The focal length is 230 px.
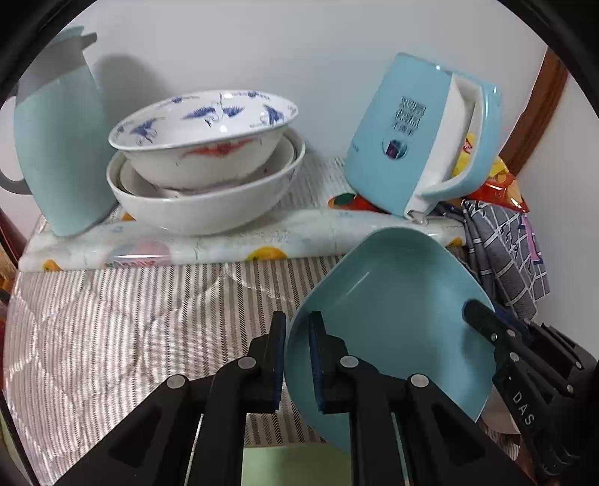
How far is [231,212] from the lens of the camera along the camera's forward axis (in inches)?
6.38

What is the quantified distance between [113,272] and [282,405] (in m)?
0.194

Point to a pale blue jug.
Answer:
(56, 142)

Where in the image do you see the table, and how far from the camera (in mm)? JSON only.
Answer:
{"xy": [112, 318], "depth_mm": 151}

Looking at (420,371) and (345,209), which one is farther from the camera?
(345,209)

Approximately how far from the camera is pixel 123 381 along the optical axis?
126mm

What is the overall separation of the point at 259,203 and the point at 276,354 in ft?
0.392

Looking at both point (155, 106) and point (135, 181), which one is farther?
point (155, 106)

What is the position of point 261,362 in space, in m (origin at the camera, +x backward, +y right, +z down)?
(-0.081, -0.013, 0.039)

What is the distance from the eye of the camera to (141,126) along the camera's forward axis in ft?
0.567

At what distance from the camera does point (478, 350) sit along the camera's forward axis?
0.120m

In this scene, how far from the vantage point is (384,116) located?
7.93 inches

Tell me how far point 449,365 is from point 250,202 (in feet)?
0.613

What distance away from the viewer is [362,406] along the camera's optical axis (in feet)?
0.187

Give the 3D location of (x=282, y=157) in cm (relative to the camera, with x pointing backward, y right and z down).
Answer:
(-20.0, -1.3, -9.6)

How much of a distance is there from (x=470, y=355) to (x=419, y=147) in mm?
201

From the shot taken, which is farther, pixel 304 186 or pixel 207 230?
pixel 304 186

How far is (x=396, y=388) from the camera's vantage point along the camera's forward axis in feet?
0.225

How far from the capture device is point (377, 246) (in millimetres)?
139
